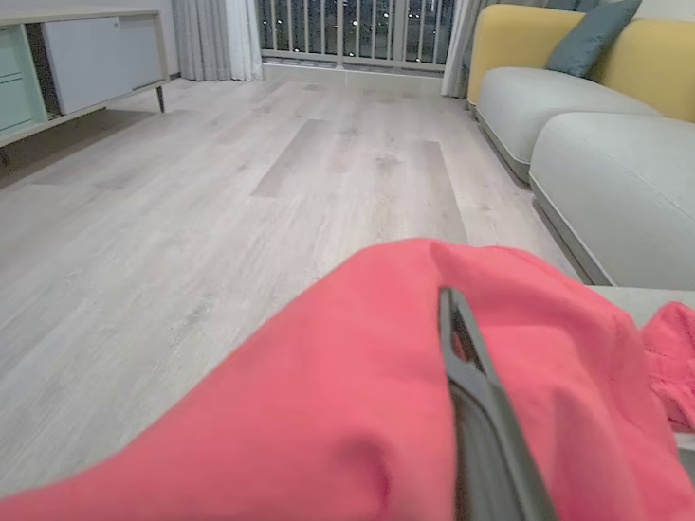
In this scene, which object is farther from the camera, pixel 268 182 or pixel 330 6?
pixel 330 6

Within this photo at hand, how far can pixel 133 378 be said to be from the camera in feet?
3.158

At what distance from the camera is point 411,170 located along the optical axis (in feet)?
6.787

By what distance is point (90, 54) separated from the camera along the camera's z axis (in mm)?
2030

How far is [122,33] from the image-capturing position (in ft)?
7.350

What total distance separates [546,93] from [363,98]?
5.951 ft

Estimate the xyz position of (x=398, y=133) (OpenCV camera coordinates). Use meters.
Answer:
(0.288, -0.716, 2.614)

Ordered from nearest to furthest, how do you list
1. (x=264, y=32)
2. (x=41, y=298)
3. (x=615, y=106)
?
(x=41, y=298), (x=615, y=106), (x=264, y=32)

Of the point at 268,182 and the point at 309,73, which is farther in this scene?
the point at 309,73

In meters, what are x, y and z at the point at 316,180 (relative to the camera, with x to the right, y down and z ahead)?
(-0.121, -0.321, 1.925)

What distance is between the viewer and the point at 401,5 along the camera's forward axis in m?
3.761

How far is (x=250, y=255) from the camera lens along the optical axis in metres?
1.370

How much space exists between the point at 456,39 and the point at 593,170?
2.891 m

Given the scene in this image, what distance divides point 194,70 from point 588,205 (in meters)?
3.212

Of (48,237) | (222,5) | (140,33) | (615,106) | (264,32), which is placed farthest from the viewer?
(264,32)

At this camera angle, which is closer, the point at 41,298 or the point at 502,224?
the point at 41,298

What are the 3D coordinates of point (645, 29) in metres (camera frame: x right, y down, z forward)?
(1.431, -1.117, 2.020)

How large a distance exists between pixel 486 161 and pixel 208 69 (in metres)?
2.374

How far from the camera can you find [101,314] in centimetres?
113.3

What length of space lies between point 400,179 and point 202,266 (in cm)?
93.6

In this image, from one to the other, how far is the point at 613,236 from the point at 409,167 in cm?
118.6

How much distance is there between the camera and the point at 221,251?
1.390m

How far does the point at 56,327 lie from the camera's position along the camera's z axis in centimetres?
109.9
